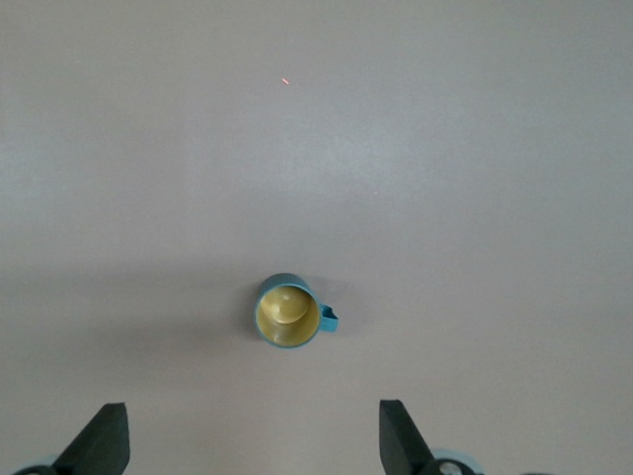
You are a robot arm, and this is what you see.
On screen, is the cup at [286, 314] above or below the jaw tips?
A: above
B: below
A
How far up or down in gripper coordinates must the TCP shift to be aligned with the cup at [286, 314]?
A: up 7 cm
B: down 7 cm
B
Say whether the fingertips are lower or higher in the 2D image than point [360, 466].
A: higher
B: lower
A
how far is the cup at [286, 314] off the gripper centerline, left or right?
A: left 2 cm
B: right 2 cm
B
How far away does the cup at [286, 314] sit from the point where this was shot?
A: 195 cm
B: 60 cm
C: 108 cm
B
